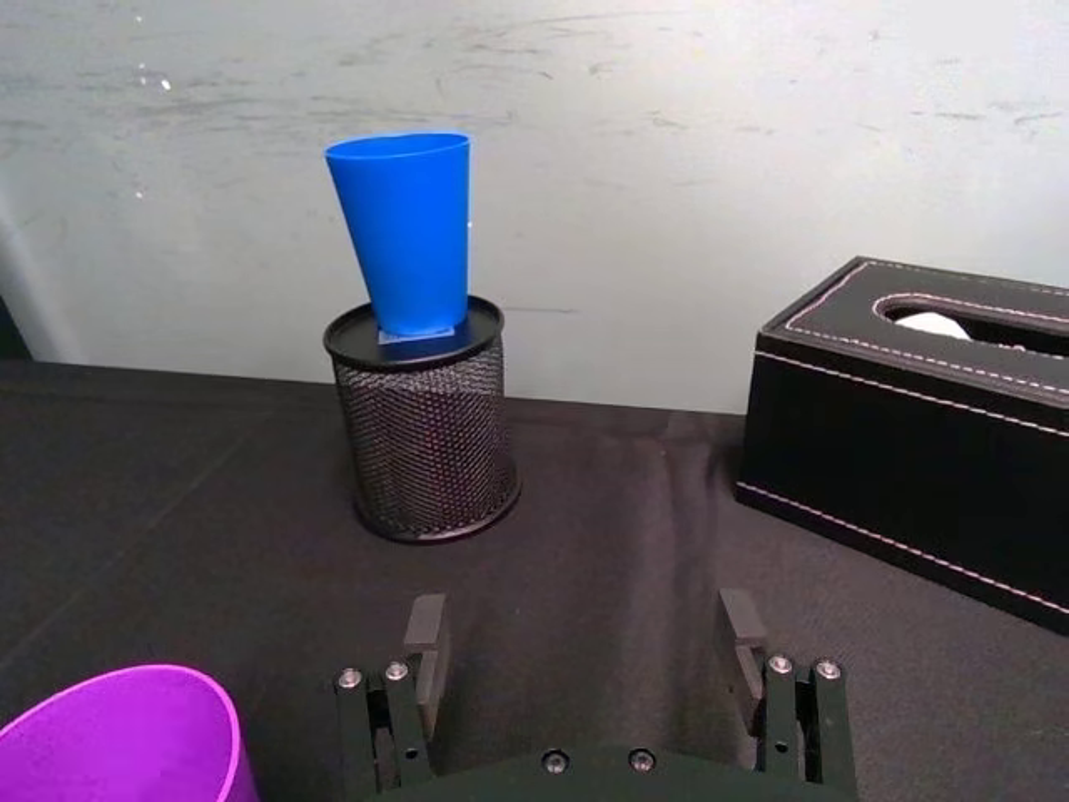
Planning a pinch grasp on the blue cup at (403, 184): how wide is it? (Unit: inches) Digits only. 1.9
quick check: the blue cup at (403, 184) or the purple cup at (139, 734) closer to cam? purple cup
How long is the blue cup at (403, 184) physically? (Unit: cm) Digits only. 9.5
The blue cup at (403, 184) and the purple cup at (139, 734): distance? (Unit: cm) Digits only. 20.2
